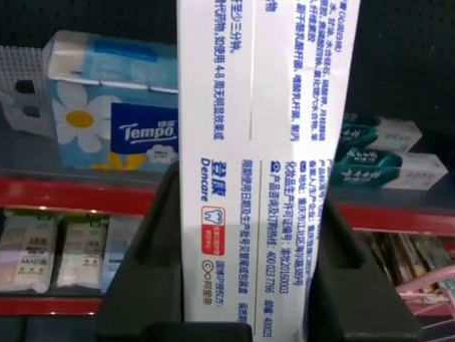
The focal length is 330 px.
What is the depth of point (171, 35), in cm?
59.9
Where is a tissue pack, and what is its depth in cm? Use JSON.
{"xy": [111, 74], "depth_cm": 35.2}
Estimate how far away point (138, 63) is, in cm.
37.8
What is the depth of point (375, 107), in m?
0.739
